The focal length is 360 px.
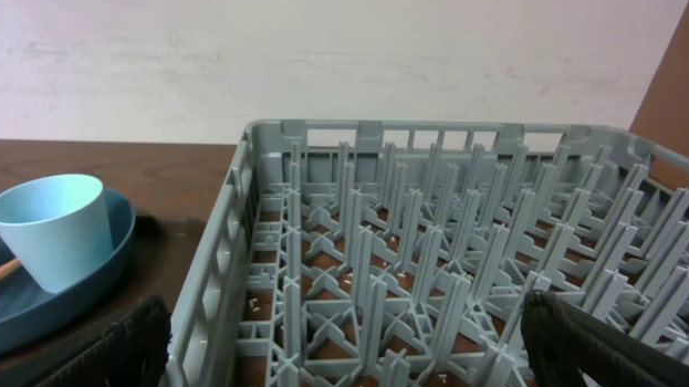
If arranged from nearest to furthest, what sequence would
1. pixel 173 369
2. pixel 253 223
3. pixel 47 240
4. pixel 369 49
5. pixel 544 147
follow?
pixel 173 369 → pixel 47 240 → pixel 253 223 → pixel 544 147 → pixel 369 49

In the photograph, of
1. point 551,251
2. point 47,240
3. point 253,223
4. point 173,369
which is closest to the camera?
point 173,369

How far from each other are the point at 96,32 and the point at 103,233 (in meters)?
0.368

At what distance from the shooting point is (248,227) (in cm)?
35.2

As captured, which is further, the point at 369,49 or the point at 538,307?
the point at 369,49

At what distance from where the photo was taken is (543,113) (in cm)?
60.2

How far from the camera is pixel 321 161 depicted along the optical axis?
43.9 cm

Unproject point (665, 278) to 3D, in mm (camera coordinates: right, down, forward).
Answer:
(287, 76, 324)

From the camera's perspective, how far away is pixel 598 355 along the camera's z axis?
6.9 centimetres

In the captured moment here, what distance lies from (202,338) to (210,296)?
0.086ft

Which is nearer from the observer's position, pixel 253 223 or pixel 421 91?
pixel 253 223

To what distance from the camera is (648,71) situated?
1.879 ft

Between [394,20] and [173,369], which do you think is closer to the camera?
[173,369]

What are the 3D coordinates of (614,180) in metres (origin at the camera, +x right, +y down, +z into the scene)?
(0.334, -0.016, 0.446)

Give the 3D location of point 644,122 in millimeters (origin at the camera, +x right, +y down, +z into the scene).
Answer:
(487, -116, 587)

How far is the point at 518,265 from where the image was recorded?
36.7 cm

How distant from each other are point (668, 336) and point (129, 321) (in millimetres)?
392

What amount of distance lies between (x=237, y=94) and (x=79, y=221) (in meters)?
0.344

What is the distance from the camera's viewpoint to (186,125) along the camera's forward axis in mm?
583

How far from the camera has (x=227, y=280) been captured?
10.25 inches

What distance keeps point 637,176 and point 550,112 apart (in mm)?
227

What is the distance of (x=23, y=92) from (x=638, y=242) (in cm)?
85.5

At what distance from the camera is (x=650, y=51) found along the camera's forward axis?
1.829 ft
